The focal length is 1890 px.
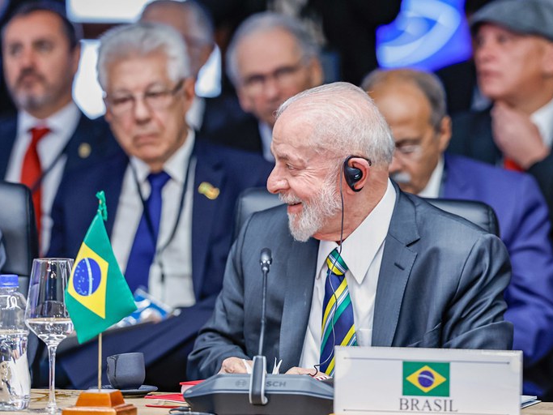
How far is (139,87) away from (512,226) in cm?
204

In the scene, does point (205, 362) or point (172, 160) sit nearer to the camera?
point (205, 362)

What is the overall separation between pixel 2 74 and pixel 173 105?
0.95m

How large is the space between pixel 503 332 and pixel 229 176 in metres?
3.89

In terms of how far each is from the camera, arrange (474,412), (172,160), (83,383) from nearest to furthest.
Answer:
(474,412)
(83,383)
(172,160)

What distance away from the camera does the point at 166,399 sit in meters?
4.46

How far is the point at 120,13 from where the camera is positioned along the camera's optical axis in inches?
359

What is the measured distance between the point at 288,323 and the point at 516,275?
285 centimetres

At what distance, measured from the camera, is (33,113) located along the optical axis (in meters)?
9.35

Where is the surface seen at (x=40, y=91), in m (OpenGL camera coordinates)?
(-1.16, 0.57, -9.33)

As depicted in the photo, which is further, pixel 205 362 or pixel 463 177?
pixel 463 177

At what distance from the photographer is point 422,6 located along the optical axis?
346 inches

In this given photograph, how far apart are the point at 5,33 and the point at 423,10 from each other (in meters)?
2.09

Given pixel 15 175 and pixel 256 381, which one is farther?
pixel 15 175

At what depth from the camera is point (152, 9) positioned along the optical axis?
358 inches

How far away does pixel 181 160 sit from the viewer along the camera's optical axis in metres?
8.85

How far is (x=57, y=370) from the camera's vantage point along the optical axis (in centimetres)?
742

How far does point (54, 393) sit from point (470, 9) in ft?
15.7

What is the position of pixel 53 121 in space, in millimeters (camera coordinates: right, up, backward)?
(-1095, 420, -9324)

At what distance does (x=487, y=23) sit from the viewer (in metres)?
8.70

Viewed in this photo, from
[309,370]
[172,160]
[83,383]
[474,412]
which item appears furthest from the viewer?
[172,160]

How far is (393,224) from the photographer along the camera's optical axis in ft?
17.0

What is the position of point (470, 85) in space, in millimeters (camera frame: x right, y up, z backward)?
(888, 559, -8692)
